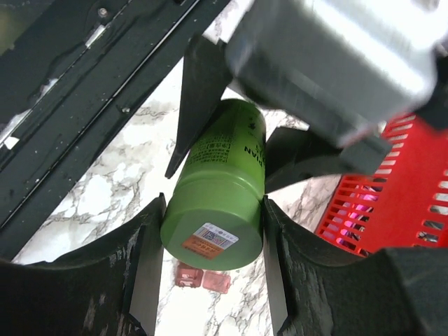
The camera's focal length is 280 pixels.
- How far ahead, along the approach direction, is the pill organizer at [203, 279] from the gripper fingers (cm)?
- 5.6 cm
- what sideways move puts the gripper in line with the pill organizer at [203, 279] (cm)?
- Left 2.7 cm
